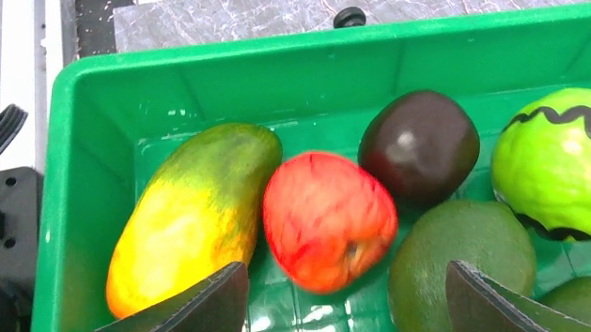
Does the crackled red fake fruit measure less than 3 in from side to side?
yes
